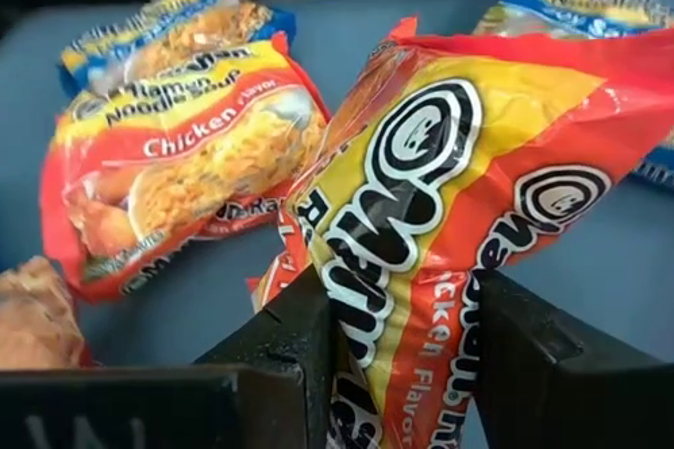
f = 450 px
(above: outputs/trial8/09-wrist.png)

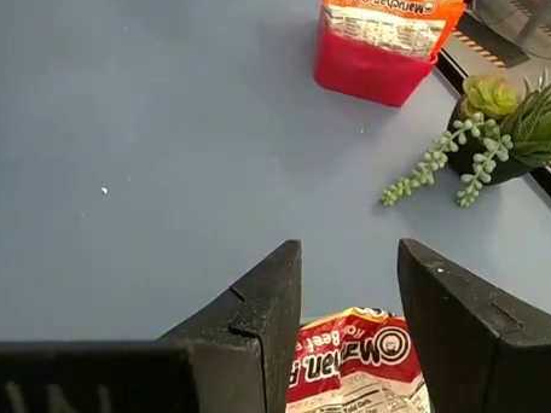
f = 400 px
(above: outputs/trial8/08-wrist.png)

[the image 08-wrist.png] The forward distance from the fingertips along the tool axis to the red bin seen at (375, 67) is 34.0 centimetres.
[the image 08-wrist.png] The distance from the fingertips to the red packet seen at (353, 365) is 7.6 centimetres.
